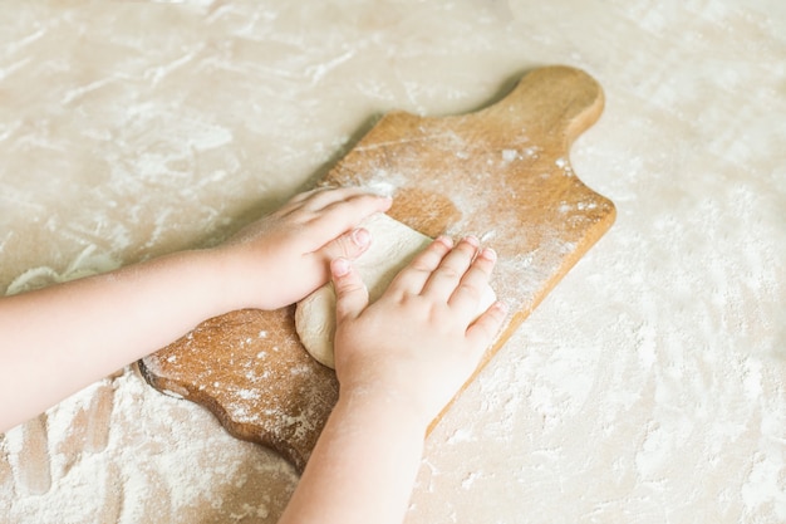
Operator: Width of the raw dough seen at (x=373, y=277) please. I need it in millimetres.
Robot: 74 mm.
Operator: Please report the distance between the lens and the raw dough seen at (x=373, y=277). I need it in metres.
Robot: 0.638 m.
